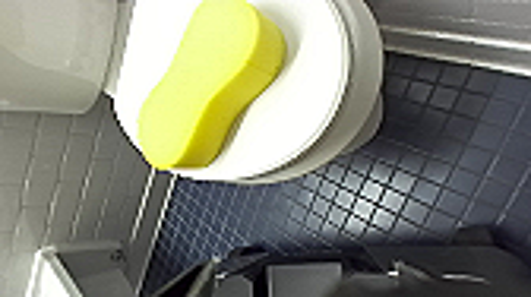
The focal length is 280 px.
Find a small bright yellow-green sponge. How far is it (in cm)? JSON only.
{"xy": [225, 67], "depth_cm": 31.2}
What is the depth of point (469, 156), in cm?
58.0
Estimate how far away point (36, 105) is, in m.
0.606
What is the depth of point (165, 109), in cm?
36.2
